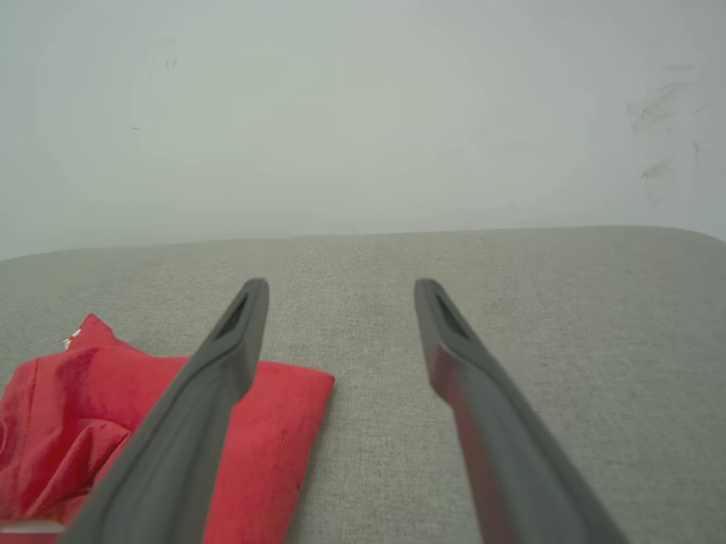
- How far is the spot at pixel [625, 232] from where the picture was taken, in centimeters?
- From the lens, the spot at pixel [625, 232] is about 45.5 cm away.
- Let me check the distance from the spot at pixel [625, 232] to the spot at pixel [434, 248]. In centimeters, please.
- A straight line from the spot at pixel [625, 232] to the spot at pixel [434, 248] would be 23.3 cm long.
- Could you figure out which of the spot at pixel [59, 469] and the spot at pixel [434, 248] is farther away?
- Between the spot at pixel [59, 469] and the spot at pixel [434, 248], the one lying at greater depth is the spot at pixel [434, 248].
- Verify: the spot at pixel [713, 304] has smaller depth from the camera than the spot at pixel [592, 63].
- Yes
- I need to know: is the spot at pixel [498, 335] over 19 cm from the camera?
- Yes
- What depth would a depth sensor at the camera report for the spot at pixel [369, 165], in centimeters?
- The estimated depth of the spot at pixel [369, 165] from the camera is 62.1 cm.
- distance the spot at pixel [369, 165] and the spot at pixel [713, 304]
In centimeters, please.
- The straight-line distance between the spot at pixel [369, 165] and the spot at pixel [713, 304] is 46.5 cm.
